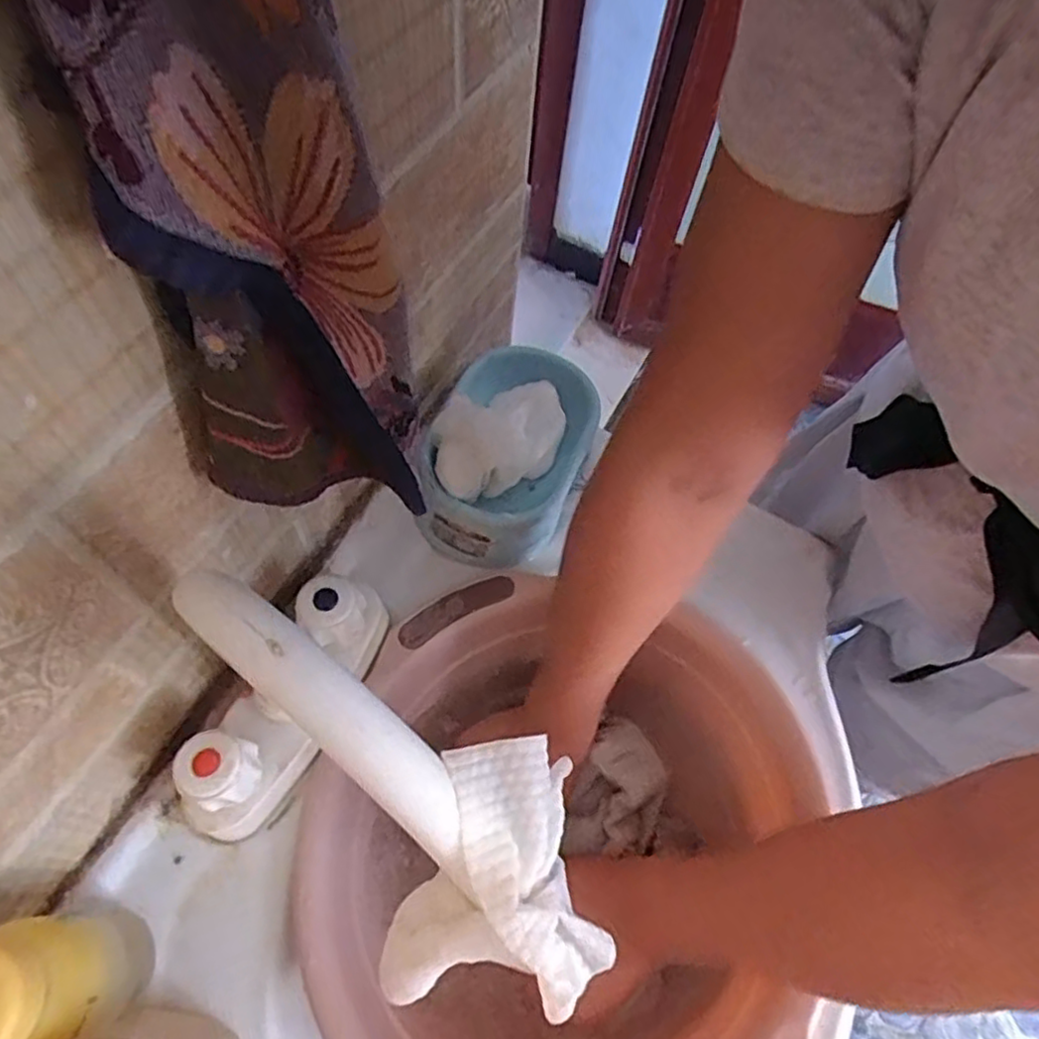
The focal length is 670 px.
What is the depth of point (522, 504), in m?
0.470
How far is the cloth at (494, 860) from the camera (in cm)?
20.3
